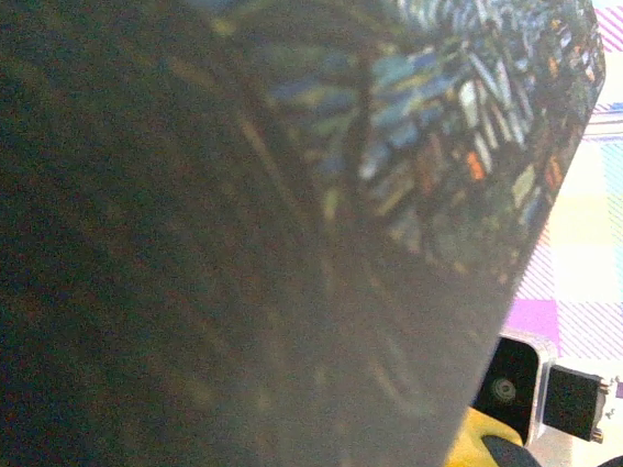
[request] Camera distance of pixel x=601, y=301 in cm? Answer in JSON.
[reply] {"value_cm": 67.1}
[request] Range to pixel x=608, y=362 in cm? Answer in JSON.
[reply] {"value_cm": 64.8}
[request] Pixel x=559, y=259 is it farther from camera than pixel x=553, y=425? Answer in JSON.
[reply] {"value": true}
